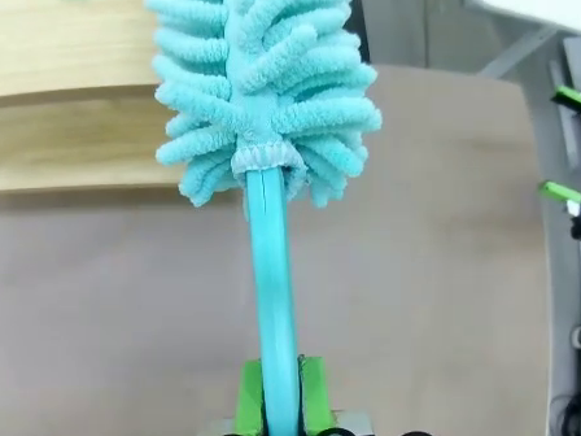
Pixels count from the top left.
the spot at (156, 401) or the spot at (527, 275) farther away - the spot at (527, 275)
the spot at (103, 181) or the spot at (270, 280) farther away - the spot at (103, 181)
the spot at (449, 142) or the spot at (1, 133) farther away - the spot at (449, 142)
